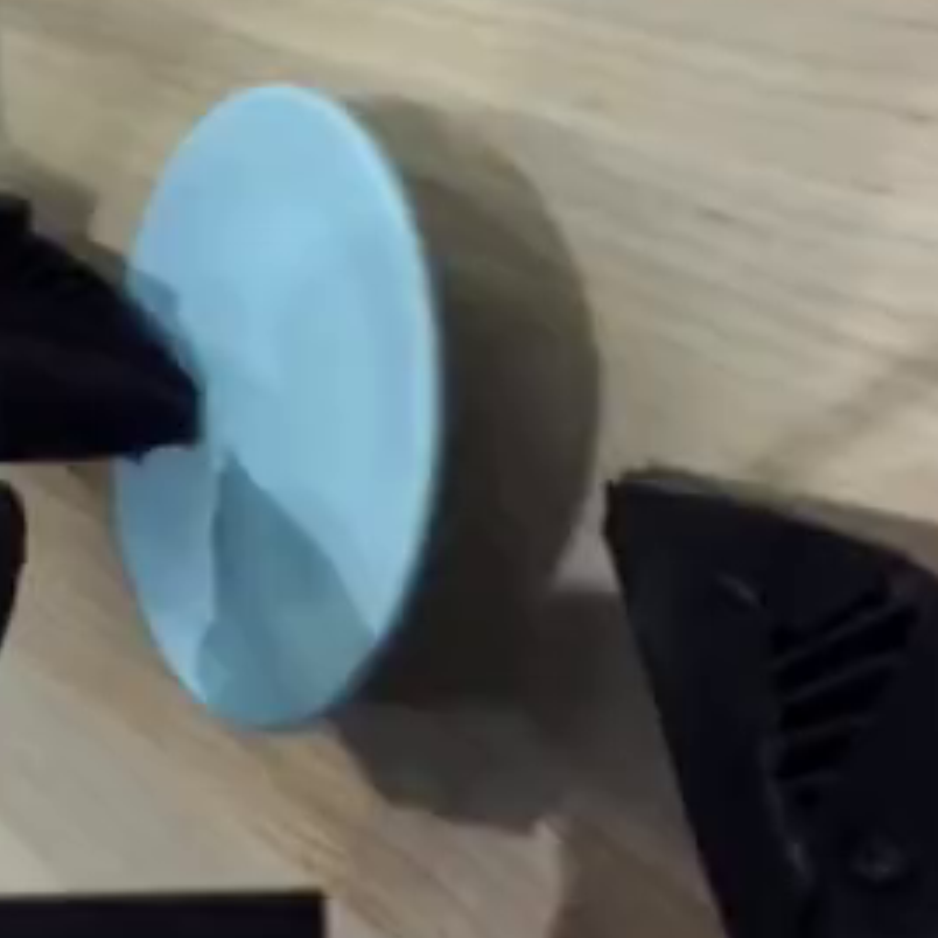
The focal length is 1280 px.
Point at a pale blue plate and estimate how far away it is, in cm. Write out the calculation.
Location: (278, 278)
Endpoints: (265, 727), (298, 87)
Size in pixels = √((298 − 265)² + (727 − 87)²) = 641 px
Actual size ≈ 11.0 cm
Depth = focal length × actual size / size in pixels = 1280 × 11.0 / 641 = 22.0 cm
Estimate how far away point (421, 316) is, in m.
0.190
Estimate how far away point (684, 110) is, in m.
0.206
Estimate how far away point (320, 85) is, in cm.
24.9
